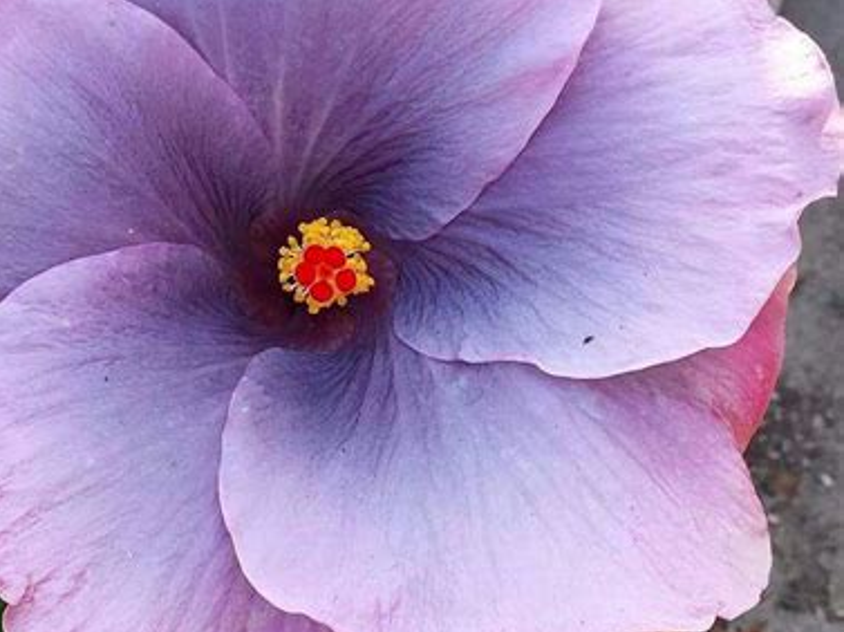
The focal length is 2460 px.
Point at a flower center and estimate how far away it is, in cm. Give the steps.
Position in the image: (325, 265)
Edge pixels: (283, 285), (368, 243)
Span in the image = √((368 - 283)² + (285 - 243)²) = 95 px
True span ≈ 1.5 cm
Depth = focal length × true span / span in the image = 2460 × 1.5 / 95 = 38.8 cm
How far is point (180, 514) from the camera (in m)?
0.350
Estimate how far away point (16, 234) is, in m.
0.357
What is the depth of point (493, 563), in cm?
34.5
